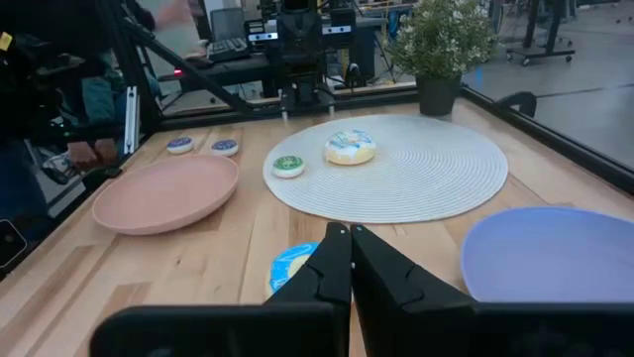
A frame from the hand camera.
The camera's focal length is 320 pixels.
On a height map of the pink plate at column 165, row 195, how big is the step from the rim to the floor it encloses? 2.2cm
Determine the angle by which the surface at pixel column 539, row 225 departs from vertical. 52°
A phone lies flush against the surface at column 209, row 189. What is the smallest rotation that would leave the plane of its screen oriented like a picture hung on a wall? 83°
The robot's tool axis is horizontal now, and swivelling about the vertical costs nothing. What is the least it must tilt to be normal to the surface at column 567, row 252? 88°
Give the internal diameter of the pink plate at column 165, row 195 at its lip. 18.8cm
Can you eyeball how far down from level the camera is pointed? 30°
